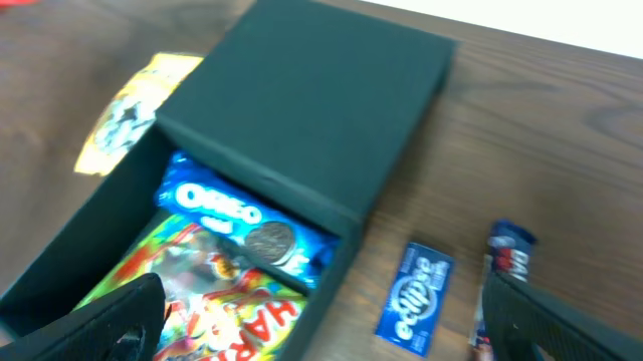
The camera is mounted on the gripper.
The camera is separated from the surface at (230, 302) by 24.2 cm.
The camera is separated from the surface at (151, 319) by 9.0 cm.
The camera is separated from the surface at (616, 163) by 29.3 cm.
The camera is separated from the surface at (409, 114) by 24.7 cm.
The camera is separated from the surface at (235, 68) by 28.9 cm.
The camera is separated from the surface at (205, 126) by 26.5 cm.
